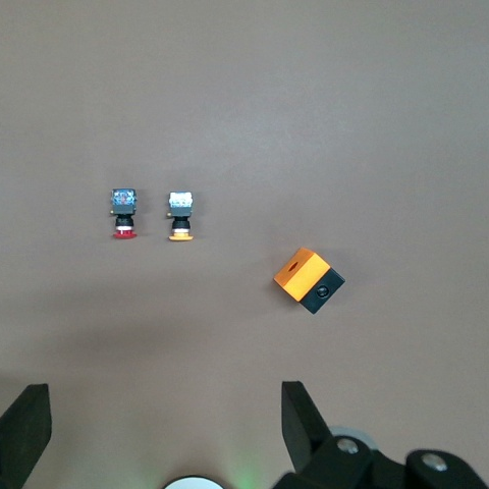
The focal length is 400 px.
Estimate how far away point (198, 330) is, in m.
0.679
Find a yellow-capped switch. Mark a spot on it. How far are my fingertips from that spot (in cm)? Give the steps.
Where the fingertips would meet: pixel (165, 389), depth ≈ 16.4 cm
Yellow-capped switch: pixel (308, 279), depth ≈ 59.1 cm
Ahead = object depth - fingertip depth = 59.1 - 16.4 = 42.7 cm
Right of the fingertips ≈ 18.5 cm
Down from the fingertips ≈ -0.9 cm
Straight-line distance = sqrt(ahead^2 + right^2 + down^2) = sqrt(42.7^2 + 18.5^2 + (-0.9)^2) = 46.5 cm
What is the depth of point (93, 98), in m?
0.631
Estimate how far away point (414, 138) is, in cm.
63.7
